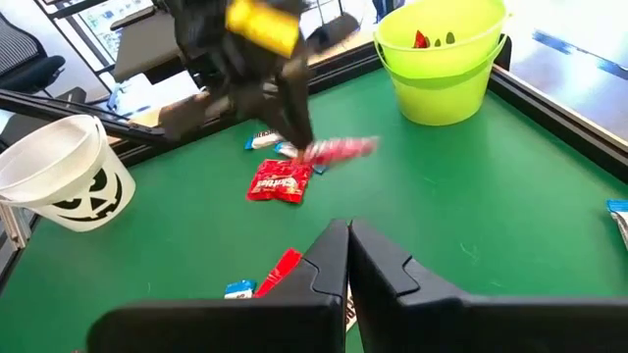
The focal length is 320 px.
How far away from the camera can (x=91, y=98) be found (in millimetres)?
2818

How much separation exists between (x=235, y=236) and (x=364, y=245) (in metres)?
0.323

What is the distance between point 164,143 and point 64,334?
30.4 cm

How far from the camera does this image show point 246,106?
0.252 m

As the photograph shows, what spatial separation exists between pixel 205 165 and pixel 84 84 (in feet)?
9.979

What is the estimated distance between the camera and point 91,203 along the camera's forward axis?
432 millimetres

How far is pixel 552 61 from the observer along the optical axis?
1828 millimetres

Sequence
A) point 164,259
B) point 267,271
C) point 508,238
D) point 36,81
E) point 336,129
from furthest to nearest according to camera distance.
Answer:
point 36,81, point 336,129, point 164,259, point 267,271, point 508,238

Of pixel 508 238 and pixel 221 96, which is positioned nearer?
pixel 221 96

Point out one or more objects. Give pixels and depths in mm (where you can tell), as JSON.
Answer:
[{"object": "green bucket", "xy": [444, 61], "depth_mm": 336}, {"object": "white bucket", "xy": [62, 175], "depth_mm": 390}, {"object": "packet", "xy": [339, 150]}]

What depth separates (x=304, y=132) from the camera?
0.280m

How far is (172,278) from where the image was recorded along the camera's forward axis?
36.1 centimetres

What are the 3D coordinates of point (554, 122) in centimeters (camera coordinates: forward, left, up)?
(35.4, -26.3, 6.1)

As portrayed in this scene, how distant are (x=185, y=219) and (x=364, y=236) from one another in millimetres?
387

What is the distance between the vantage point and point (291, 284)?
6.3 cm

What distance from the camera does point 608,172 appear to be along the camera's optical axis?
309 mm

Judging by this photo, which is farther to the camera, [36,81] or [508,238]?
[36,81]

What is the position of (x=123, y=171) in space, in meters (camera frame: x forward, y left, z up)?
(0.479, 0.298, 0.009)
